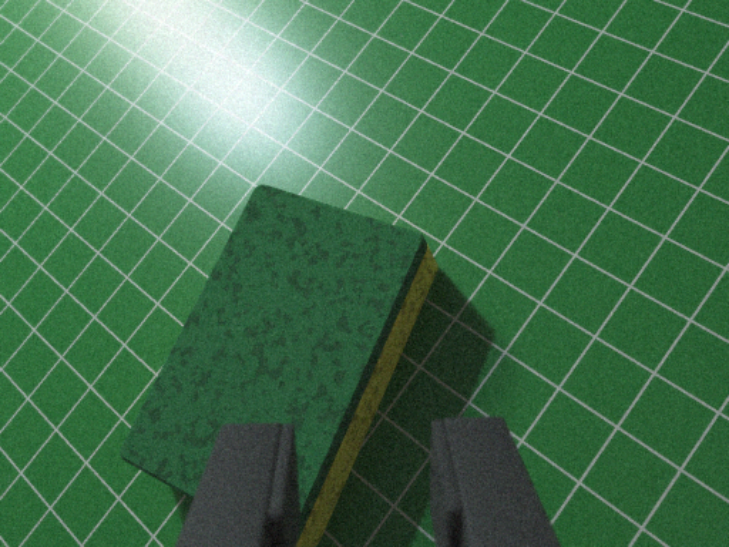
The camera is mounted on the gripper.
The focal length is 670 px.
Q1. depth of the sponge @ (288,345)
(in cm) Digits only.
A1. 20.0

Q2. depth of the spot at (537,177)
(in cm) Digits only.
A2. 22.4

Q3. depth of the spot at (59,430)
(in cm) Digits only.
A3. 24.1

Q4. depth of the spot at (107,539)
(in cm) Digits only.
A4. 22.2

